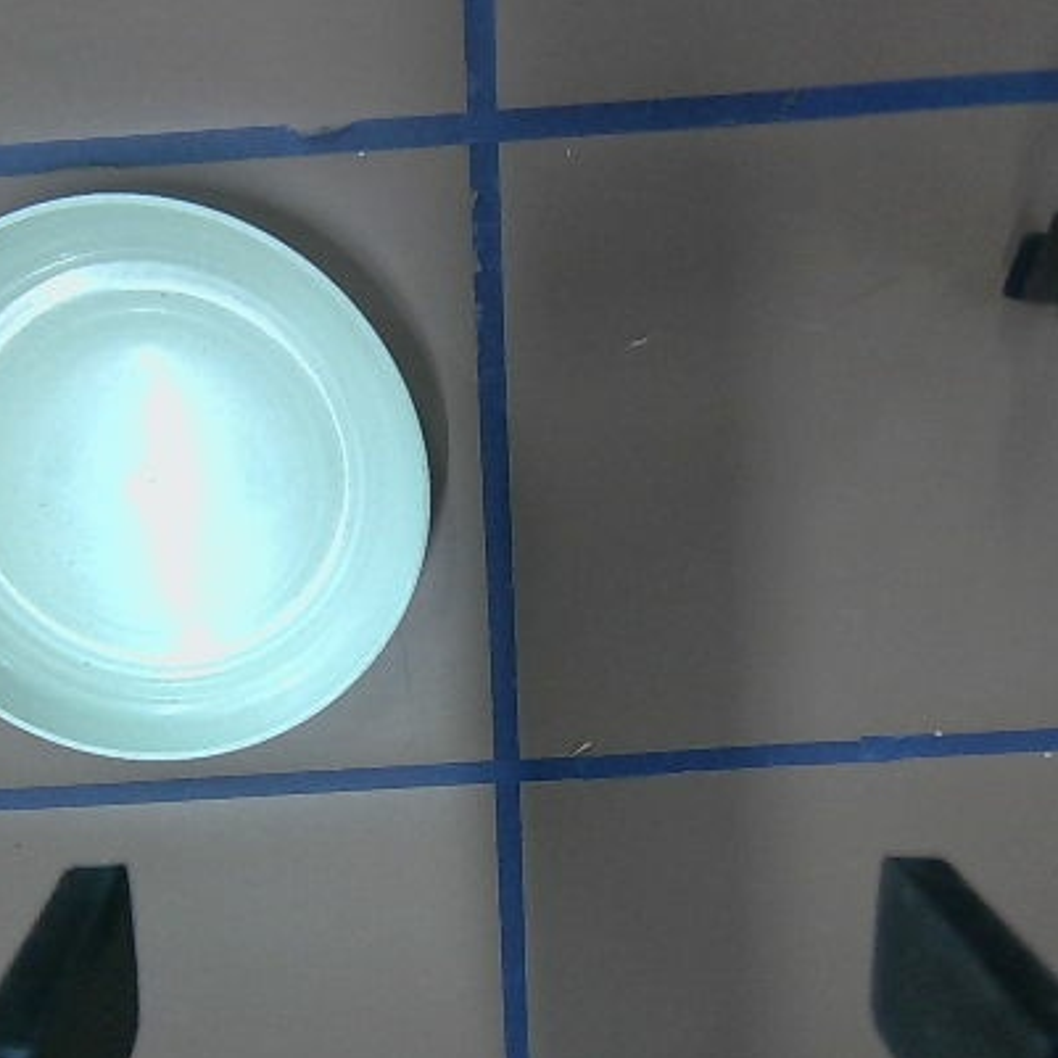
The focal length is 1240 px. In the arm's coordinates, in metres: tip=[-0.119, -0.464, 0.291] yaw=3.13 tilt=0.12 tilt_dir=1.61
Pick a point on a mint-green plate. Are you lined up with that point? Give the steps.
Mint-green plate: at (138, 468)
Spot straight below the gripper: (458, 429)
Error right in the image ≈ -0.113 m
Error up in the image ≈ -0.010 m
Image right, in the arm's axes = (cos(yaw), sin(yaw)) = (cos(3.13), sin(3.13)) = (-1.000, 0.012)
Image up, in the arm's axes = (-sin(yaw), cos(yaw)) = (-0.012, -1.000)
Move = error right * image right + error up * image up = -0.113 * (-1.000, 0.012) + (-0.010) * (-0.012, -1.000) = (0.113, 0.009) m
New position = tip + move = (-0.119, -0.464) + (0.113, 0.009) = (-0.006, -0.455) m
Distance to move = sqrt(0.113^2 + 0.009^2) = 0.113 m
Lined up (within 0.02 m)? 0.113 >= 0.02, so no
